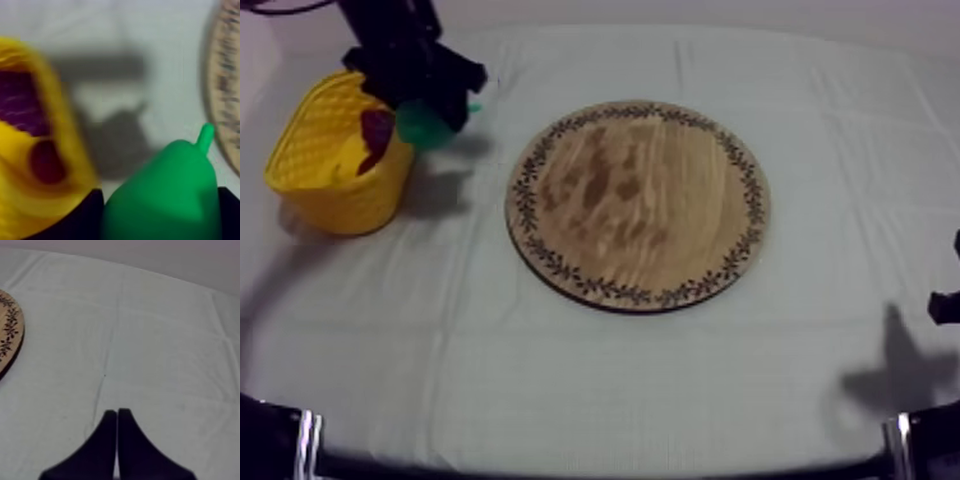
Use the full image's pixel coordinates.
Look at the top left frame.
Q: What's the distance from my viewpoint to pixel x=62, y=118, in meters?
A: 0.219m
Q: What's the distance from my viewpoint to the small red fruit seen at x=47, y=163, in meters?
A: 0.292m
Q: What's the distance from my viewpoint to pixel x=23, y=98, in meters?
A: 0.271m
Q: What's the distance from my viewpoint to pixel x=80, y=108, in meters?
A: 0.297m
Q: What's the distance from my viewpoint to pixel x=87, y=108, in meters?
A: 0.296m
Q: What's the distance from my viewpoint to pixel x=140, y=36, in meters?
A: 0.268m
